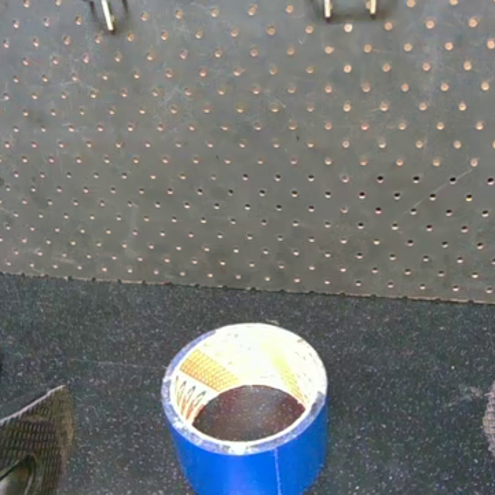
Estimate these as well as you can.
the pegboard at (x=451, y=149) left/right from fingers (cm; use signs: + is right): +11.5
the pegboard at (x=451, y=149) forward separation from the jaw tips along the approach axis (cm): 23.7
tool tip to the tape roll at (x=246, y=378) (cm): 21.1
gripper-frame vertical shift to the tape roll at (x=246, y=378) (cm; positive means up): -14.4
